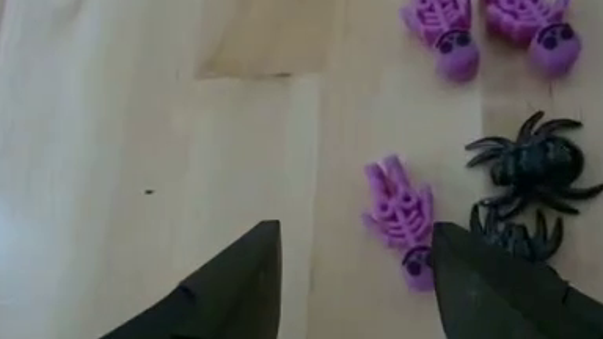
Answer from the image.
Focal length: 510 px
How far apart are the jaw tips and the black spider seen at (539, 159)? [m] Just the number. 0.054
